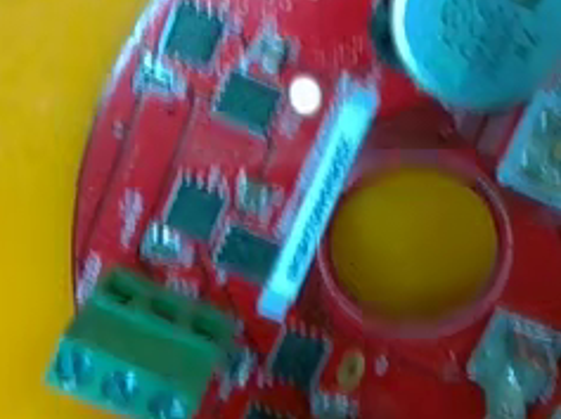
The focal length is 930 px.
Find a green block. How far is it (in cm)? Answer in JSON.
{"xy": [145, 353], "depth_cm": 9.4}
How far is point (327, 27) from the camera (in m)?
0.097
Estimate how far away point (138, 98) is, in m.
0.098
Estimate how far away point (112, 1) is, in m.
0.097
